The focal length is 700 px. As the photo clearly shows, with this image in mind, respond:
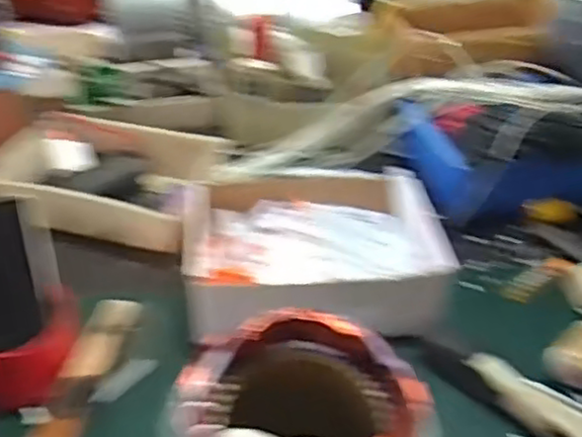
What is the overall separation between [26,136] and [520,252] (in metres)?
0.606

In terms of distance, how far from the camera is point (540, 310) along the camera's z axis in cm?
74.9

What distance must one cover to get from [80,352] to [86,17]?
83.4cm

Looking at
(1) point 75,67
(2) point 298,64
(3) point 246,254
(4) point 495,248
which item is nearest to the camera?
(3) point 246,254

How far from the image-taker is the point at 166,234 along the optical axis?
775 millimetres

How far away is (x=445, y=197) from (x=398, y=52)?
274mm

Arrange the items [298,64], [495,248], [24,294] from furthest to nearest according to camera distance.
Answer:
[298,64] → [495,248] → [24,294]

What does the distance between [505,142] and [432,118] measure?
0.392 feet

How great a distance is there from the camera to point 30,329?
2.012ft

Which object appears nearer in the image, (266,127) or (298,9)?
(266,127)

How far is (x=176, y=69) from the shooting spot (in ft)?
3.516

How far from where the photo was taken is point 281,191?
85.0 centimetres

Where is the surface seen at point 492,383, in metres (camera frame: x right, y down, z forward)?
(0.176, 0.144, 0.615)

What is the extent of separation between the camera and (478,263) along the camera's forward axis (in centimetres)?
81.1

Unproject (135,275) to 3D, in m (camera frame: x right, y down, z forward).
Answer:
(-0.177, 0.065, 0.802)

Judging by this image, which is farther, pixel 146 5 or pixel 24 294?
pixel 146 5

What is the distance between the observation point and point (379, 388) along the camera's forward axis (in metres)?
0.445

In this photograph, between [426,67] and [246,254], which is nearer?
[246,254]

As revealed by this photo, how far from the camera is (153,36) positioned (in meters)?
1.139

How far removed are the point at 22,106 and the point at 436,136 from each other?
528mm

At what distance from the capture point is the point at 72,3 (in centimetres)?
129.2

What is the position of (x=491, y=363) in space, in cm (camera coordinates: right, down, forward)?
(17.7, 12.8, 62.0)

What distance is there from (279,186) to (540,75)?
0.385 meters
